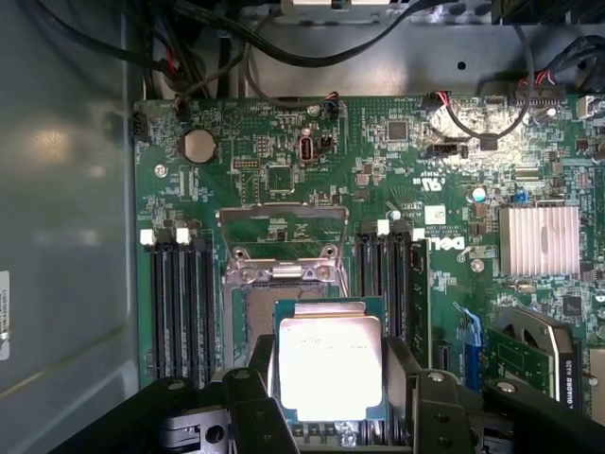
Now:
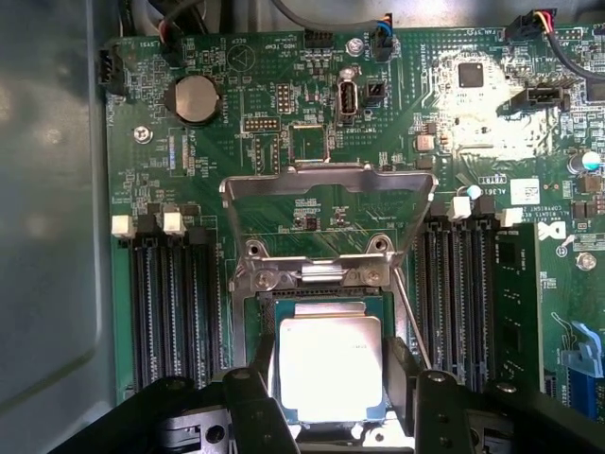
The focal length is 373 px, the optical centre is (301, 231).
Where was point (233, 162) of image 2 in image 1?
[226, 191]
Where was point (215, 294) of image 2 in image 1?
[211, 285]
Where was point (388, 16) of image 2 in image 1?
[335, 93]
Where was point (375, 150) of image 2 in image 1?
[327, 184]
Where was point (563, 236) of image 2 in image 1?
[462, 247]
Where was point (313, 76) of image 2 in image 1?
[283, 130]
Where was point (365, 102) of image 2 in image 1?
[320, 150]
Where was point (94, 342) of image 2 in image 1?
[125, 318]
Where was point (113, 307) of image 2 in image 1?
[138, 294]
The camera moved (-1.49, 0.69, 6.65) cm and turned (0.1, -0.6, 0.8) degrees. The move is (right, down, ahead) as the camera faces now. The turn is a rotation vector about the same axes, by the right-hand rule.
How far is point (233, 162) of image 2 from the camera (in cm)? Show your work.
In image 1: (226, 191)
Lens distortion: small
With the camera's turn undone = (226, 191) rotated by (-0.1, 0.6, -0.8) degrees = (230, 193)
Shift in y = 193 − 162 = 31 px
Pixels from centre = 193 − 231 = -38 px
Depth = (focal length × move down − pixels from centre × move ahead) ÷ shift = (373 × 0.69 − (-38) × 6.65) ÷ 31 = (257.37 − (-252.7)) ÷ 31 = 510.07 ÷ 31 = 16.5 cm
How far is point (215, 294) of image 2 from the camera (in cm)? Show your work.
In image 1: (211, 285)
Lens distortion: small
With the camera's turn undone = (211, 285) rotated by (-0.1, 0.6, -0.8) degrees = (216, 287)
Shift in y = 287 − 294 = -7 px, too small to triangulate
Estimated depth ≈ 16.3 cm
